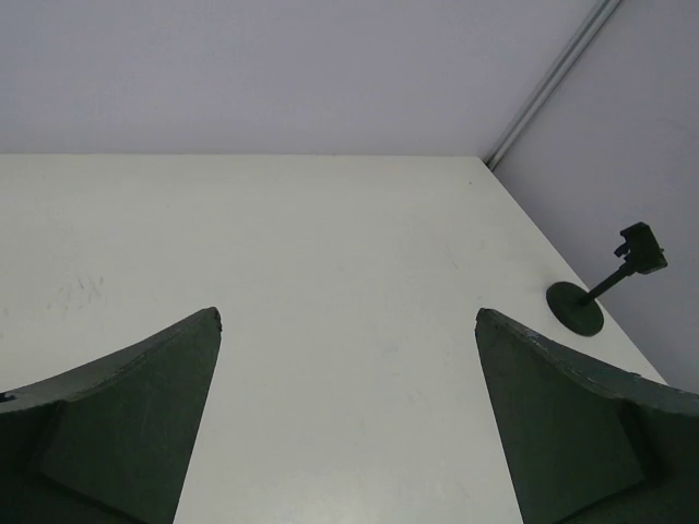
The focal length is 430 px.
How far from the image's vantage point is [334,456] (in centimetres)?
45.4

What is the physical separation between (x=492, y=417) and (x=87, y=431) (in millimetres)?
561

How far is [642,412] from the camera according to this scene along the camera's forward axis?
64 millimetres

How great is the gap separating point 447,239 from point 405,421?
36.0cm

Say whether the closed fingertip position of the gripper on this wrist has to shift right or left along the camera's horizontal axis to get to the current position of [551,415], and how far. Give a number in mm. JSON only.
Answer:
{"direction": "right", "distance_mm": 45}

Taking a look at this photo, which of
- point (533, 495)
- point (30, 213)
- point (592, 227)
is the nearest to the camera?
point (533, 495)

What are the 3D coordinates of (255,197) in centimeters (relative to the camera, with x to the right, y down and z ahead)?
(-14.9, -11.0, 65.4)

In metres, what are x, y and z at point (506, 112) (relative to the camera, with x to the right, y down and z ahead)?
(0.335, -0.339, 0.927)

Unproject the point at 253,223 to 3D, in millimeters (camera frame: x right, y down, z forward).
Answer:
(-142, -66, 619)

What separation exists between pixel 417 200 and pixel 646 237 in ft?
1.212

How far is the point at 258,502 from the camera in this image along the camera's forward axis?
1.316 feet

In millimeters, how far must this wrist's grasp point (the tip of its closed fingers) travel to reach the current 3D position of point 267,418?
346

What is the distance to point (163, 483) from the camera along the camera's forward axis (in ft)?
0.345

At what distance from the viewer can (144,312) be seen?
477 millimetres

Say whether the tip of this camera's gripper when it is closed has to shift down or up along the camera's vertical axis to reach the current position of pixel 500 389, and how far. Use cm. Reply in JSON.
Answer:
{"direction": "down", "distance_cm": 1.8}

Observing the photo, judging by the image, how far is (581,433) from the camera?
0.264 ft

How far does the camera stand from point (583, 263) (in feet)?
2.891

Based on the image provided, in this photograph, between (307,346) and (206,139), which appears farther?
(206,139)

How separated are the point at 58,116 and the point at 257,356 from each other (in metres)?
0.393

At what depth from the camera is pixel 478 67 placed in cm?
78.4

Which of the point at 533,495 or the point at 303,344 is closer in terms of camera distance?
the point at 533,495

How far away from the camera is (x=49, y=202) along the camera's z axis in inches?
20.45

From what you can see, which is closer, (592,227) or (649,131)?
(649,131)

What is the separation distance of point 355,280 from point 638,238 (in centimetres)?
43.3

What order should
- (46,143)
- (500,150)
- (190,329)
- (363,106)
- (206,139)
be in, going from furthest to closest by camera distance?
(500,150)
(363,106)
(206,139)
(46,143)
(190,329)

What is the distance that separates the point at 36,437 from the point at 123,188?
1.928 feet

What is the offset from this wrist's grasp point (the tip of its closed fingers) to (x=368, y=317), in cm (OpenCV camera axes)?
(2.4, 4.9, 44.0)
